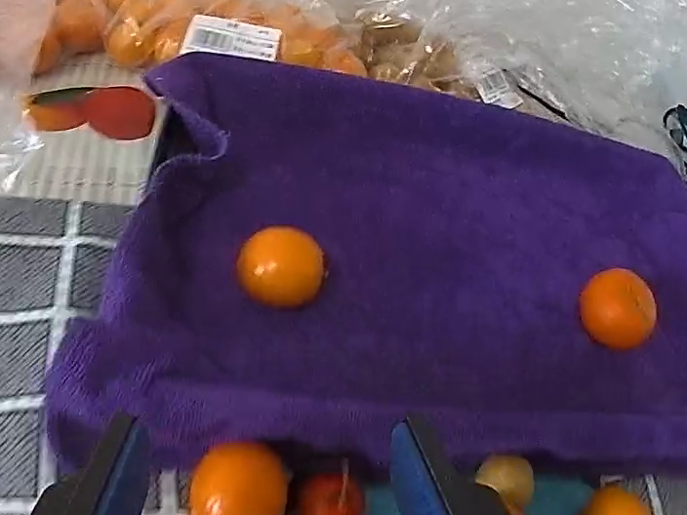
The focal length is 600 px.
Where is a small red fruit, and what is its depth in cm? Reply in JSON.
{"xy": [332, 503], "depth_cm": 18.5}
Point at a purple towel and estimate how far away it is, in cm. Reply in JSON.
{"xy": [437, 264], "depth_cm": 28.2}
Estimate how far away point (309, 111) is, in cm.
31.8
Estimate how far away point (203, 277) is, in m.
0.25
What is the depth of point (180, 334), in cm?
21.3
